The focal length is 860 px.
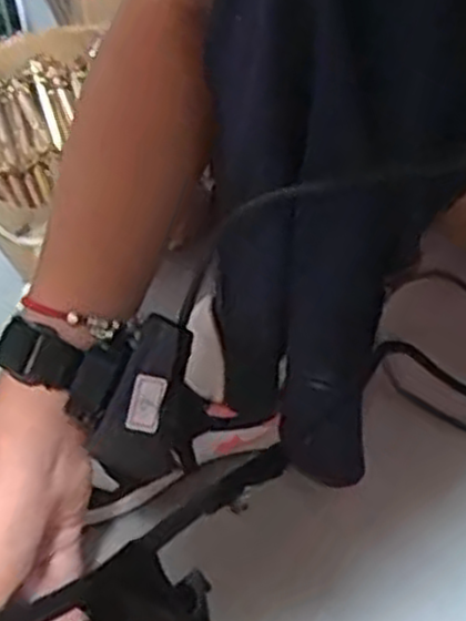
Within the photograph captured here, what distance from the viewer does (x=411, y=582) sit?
53.1cm

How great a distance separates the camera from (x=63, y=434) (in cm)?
41.8

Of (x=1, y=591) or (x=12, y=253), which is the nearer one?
(x=1, y=591)

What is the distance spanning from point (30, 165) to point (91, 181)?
29.0cm

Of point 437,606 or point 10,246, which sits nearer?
point 437,606

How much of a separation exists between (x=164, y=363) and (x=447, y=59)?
0.596 feet

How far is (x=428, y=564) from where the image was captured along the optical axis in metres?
0.536

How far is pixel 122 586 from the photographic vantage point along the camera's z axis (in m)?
0.186

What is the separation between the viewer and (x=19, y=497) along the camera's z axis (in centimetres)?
41.1

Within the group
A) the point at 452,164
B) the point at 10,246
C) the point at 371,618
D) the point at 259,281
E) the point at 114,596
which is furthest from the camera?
the point at 10,246

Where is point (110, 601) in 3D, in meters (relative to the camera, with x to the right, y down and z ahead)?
(-0.025, 0.060, 0.183)

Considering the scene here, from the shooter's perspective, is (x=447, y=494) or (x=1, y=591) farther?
(x=447, y=494)

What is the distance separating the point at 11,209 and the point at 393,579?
375 millimetres

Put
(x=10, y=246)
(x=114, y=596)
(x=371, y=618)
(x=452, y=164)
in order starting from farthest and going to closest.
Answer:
(x=10, y=246), (x=371, y=618), (x=452, y=164), (x=114, y=596)

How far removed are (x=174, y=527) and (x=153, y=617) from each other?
0.031 meters

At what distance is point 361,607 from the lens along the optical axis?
0.522 m

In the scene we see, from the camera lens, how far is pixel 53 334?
1.321 feet

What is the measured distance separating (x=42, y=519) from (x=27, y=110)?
38.4 cm

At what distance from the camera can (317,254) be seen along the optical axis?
1.187 feet

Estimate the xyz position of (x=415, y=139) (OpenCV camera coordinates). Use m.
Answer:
(0.068, -0.064, 0.311)

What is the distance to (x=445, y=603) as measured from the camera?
52.7cm

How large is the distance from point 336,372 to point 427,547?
20.0 centimetres

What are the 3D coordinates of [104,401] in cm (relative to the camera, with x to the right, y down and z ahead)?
(-5.7, 4.1, 39.1)
